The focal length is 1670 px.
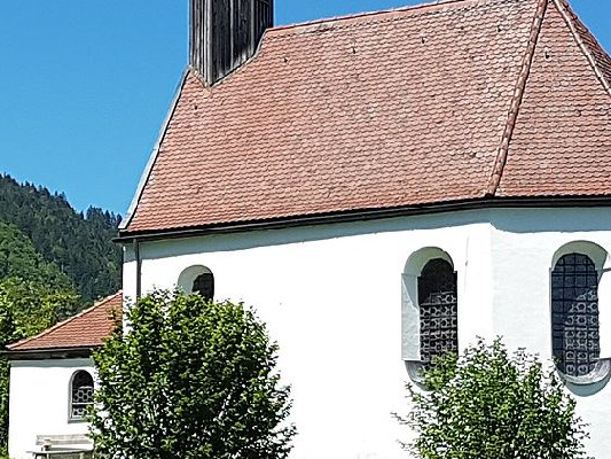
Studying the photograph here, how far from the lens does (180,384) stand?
24140 millimetres

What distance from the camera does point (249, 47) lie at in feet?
110

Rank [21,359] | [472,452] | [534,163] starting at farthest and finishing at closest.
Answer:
[21,359], [534,163], [472,452]

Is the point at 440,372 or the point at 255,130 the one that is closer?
the point at 440,372

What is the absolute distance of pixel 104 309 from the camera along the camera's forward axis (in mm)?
34791

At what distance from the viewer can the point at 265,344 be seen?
998 inches

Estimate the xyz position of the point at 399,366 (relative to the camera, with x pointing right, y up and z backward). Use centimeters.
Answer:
(154, -226, -2789)

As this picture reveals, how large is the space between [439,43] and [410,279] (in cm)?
492

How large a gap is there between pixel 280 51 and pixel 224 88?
1330mm

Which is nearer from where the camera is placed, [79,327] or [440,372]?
[440,372]

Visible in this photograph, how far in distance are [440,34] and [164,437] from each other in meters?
10.6

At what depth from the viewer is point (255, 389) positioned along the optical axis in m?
24.5

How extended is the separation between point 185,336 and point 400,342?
4.92 metres

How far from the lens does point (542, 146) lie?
27.8 meters

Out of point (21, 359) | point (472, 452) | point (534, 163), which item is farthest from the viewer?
point (21, 359)

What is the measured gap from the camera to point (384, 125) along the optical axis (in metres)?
30.0

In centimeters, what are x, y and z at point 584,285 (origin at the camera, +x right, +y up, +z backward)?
(442, -89, -2729)

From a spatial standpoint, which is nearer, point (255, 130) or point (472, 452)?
point (472, 452)

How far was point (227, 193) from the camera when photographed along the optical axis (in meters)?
30.7

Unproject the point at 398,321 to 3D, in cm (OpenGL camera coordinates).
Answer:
(152, -153, -2792)

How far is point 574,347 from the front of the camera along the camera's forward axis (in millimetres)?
27146

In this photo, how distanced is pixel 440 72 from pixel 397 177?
2.46m

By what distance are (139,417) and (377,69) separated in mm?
9811
